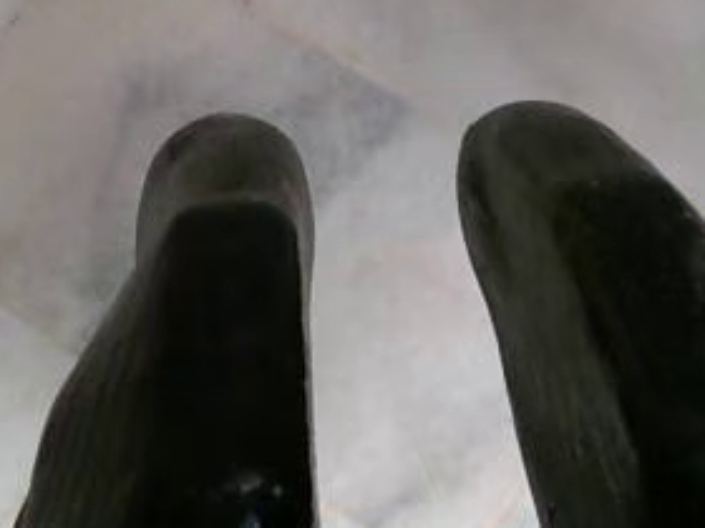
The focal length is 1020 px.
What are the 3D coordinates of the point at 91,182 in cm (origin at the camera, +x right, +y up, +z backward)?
(-17.1, 5.3, -65.0)

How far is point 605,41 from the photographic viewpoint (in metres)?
0.669

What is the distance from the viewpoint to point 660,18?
67.0 centimetres

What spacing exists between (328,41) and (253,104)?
0.065 metres

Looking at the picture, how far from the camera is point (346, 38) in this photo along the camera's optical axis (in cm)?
65.9

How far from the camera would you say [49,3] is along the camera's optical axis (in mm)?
642

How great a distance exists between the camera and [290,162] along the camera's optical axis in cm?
10.1

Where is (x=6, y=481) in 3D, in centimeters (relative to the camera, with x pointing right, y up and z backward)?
(-22.4, -14.0, -65.8)

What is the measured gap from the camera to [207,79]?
0.653 m

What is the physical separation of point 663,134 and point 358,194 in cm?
20.2

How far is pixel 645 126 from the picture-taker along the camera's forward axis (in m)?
0.675

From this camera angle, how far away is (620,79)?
67.1cm

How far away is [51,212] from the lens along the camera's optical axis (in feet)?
2.128

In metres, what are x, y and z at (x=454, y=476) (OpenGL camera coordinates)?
(0.063, -0.134, -0.681)

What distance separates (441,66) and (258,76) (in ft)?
0.397
